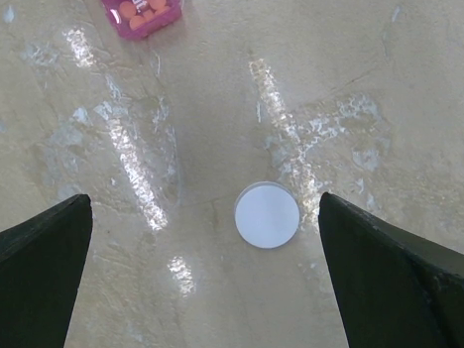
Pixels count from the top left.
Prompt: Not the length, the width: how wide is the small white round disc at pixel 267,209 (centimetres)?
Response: 3.8 centimetres

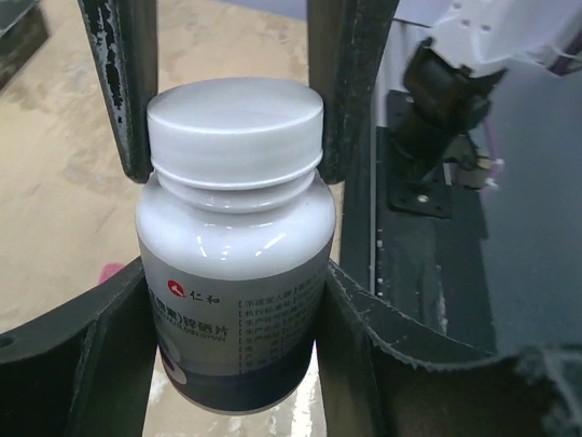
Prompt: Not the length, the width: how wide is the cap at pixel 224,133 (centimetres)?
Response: 3.5 centimetres

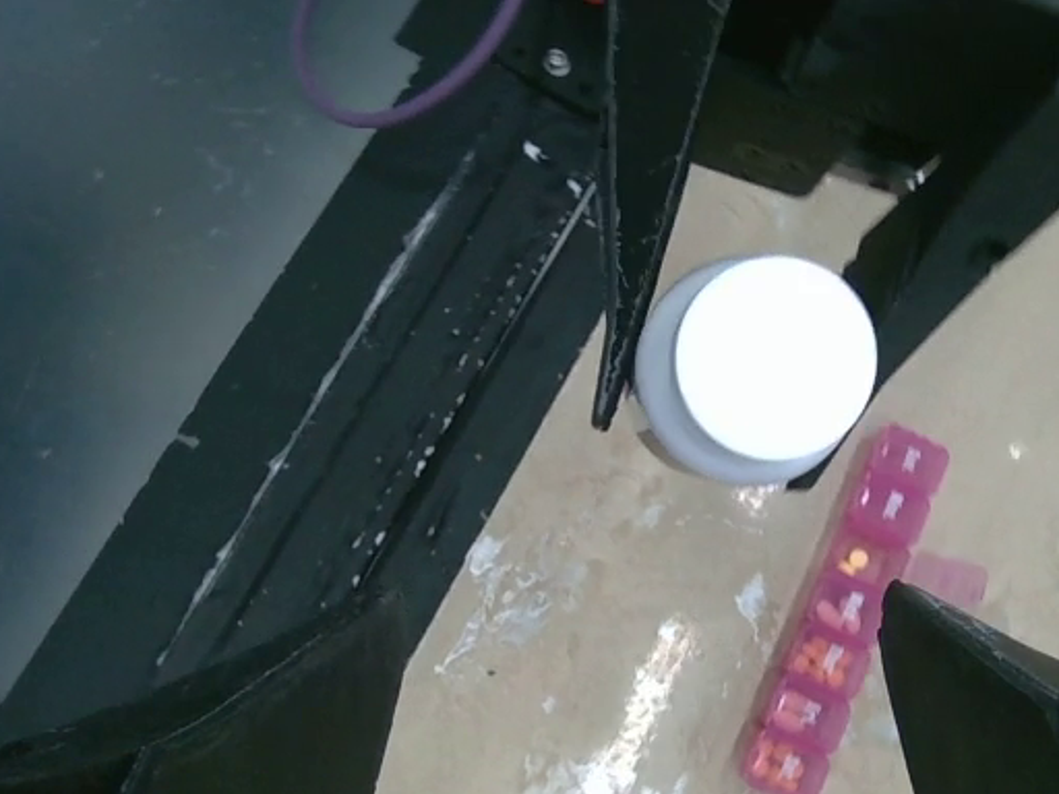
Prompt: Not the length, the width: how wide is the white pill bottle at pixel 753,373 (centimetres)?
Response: 4.7 centimetres

